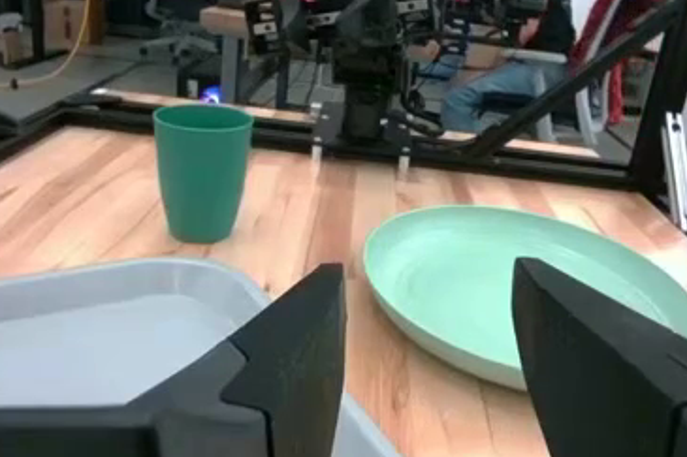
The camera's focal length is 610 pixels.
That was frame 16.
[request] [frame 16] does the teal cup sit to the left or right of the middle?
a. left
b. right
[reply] a
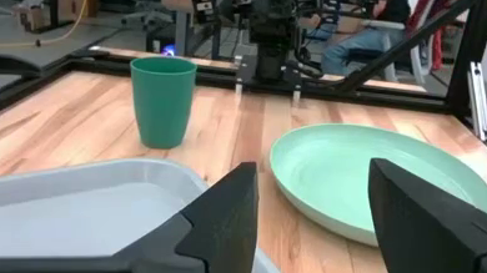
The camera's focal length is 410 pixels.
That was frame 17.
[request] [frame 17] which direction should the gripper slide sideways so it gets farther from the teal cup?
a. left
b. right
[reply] b
